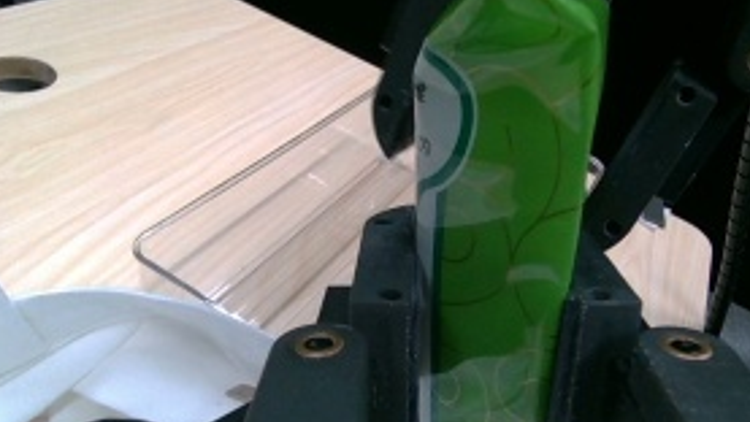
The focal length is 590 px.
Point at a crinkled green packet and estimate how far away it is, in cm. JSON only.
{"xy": [513, 63], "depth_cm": 6.9}
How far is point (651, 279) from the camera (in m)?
0.451
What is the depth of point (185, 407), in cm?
20.3
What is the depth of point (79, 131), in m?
0.392
